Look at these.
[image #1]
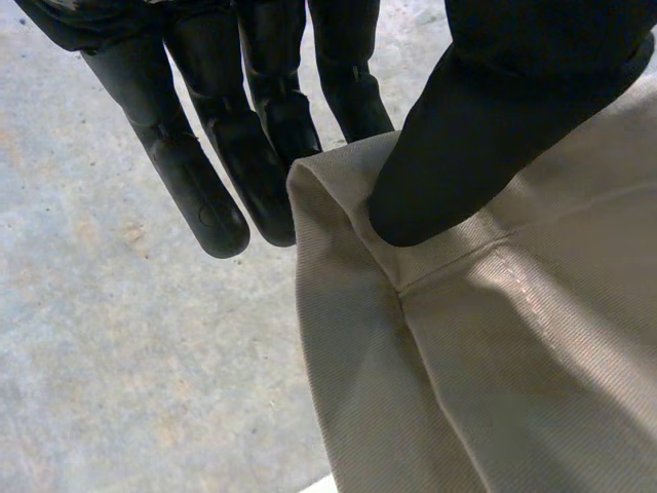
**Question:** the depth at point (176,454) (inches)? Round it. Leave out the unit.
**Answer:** 21

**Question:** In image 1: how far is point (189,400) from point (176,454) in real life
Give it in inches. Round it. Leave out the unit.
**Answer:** 3

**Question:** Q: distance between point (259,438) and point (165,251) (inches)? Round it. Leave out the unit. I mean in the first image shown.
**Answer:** 11

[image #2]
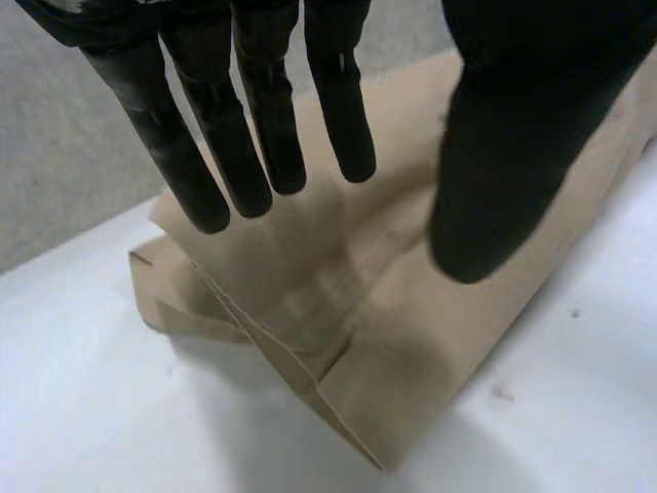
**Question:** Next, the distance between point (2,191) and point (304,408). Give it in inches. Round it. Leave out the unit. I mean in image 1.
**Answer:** 19

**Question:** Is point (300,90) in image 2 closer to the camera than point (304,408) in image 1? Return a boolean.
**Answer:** false

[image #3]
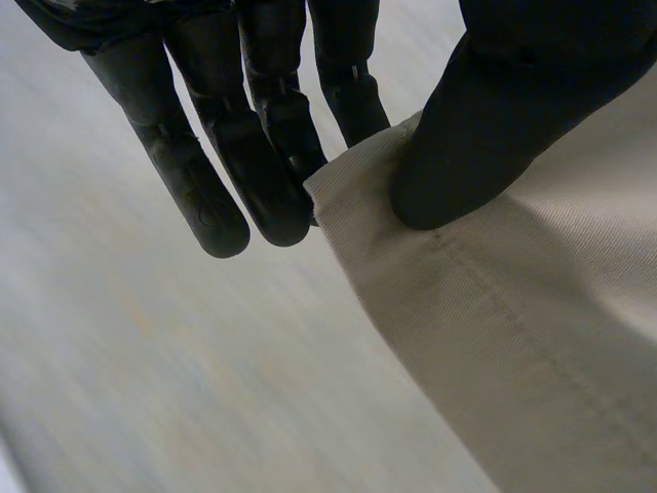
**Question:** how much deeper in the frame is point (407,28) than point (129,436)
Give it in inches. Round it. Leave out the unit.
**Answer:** 7

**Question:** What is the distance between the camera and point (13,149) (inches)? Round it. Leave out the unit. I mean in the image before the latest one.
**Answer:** 23

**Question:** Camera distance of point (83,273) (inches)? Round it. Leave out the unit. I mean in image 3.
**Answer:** 22

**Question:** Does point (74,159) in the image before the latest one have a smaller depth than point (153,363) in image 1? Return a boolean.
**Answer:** false

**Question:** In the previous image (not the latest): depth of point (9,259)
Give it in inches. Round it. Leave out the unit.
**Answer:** 25

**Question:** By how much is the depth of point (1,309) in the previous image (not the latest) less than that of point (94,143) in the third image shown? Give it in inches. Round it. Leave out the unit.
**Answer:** 3

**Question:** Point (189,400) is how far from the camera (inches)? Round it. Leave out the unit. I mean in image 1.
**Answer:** 21

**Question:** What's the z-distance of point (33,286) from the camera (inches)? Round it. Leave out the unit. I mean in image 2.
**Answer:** 22

